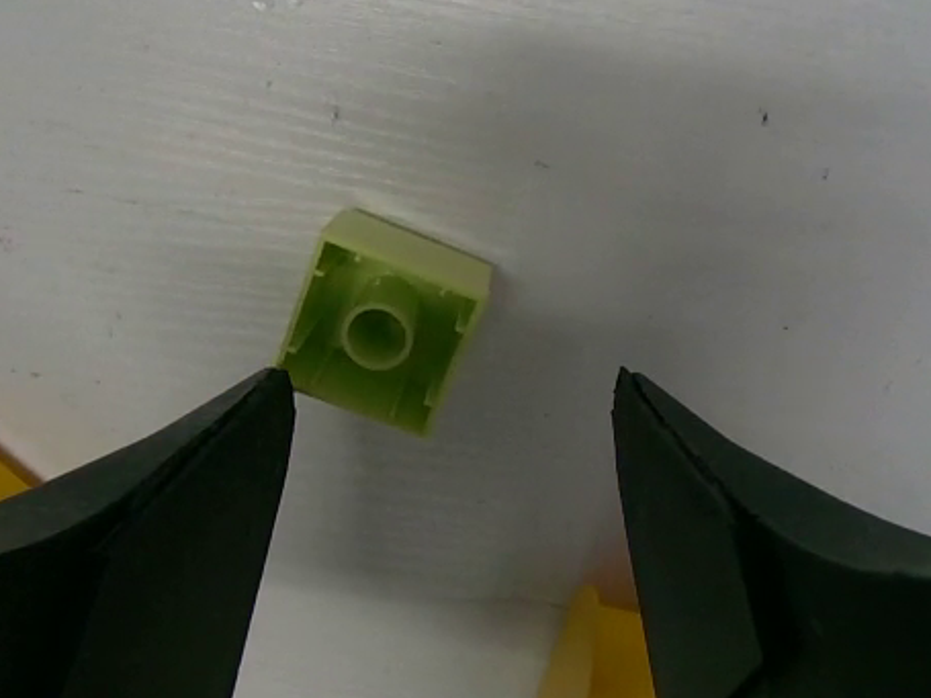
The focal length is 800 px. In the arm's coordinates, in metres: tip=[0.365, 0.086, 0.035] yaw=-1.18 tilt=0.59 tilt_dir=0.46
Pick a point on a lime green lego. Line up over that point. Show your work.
Lime green lego: pixel (387, 316)
Spot straight below the gripper: (452, 388)
Offset right in the picture ≈ -0.013 m
Offset up in the picture ≈ 0.014 m
Picture right, in the arm's axes = (cos(yaw), sin(yaw)) = (cos(-1.18), sin(-1.18)) = (0.381, -0.925)
Picture up, in the arm's axes = (-sin(yaw), cos(yaw)) = (0.925, 0.381)
Move = offset right * picture right + offset up * picture up = -0.013 * (0.381, -0.925) + 0.014 * (0.925, 0.381) = (0.008, 0.017) m
New position = tip + move = (0.365, 0.086) + (0.008, 0.017) = (0.373, 0.103) m
Distance to move = sqrt(0.008^2 + 0.017^2) = 0.019 m
Lined up before moving (within 0.02 m)? 0.019 < 0.02, so yes
